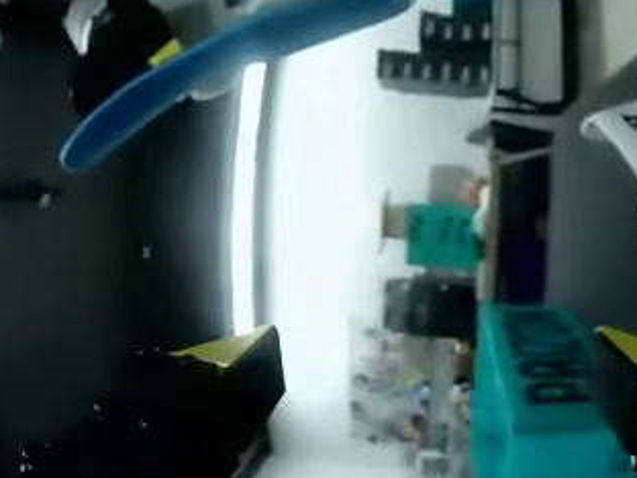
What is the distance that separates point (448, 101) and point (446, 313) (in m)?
1.54

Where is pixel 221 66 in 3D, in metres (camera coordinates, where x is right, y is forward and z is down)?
(-0.061, 0.233, -0.096)

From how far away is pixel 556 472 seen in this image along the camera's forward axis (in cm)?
33.7

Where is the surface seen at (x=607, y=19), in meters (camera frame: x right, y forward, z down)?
(1.728, 1.957, -1.344)

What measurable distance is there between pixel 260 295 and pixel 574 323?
10.680 ft

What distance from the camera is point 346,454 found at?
3703 millimetres

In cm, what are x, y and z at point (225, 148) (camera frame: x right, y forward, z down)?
(-76.7, 337.6, -69.4)

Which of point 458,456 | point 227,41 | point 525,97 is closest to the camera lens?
point 227,41

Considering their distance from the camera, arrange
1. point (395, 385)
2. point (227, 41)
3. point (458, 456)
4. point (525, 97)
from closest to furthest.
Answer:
point (227, 41), point (525, 97), point (458, 456), point (395, 385)

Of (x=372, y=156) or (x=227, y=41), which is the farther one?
(x=372, y=156)

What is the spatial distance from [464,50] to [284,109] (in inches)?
59.56

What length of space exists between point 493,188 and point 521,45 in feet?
4.21

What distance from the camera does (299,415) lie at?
148.74 inches

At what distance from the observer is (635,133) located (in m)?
0.14

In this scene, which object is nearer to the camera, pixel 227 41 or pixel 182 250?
pixel 227 41

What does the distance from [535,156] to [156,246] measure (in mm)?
2929

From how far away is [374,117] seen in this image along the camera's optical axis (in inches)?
123.90

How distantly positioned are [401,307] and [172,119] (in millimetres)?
2313

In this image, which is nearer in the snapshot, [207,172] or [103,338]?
[103,338]

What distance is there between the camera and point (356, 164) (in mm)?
3247

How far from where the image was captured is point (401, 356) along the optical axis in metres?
3.39

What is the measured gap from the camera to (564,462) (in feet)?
1.09

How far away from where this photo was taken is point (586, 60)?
2386 mm
